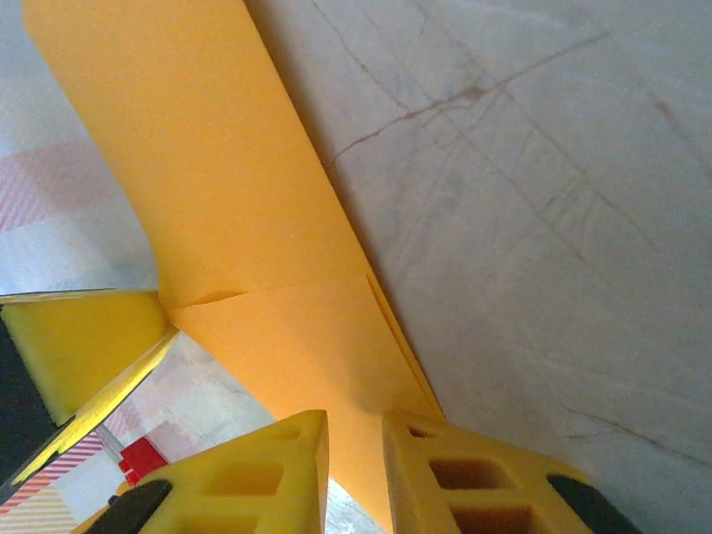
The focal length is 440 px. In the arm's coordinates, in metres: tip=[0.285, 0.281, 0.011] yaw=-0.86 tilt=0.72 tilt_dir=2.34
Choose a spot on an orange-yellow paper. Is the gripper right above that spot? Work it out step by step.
Orange-yellow paper: pixel (171, 83)
Spot straight below the gripper: (370, 421)
Gap right in the picture ≈ -0.052 m
Gap up in the picture ≈ 0.067 m
Picture right, in the arm's axes = (cos(yaw), sin(yaw)) = (cos(-0.86), sin(-0.86)) = (0.652, -0.758)
Picture up, in the arm's axes = (-sin(yaw), cos(yaw)) = (0.758, 0.652)
Move = gap right * picture right + gap up * picture up = -0.052 * (0.652, -0.758) + 0.067 * (0.758, 0.652) = (0.017, 0.083) m
Goal = tip + move = (0.285, 0.281) + (0.017, 0.083) = (0.302, 0.364) m
Distance to move = sqrt(0.017^2 + 0.083^2) = 0.085 m
Lined up (within 0.02 m)? 0.085 >= 0.02, so no
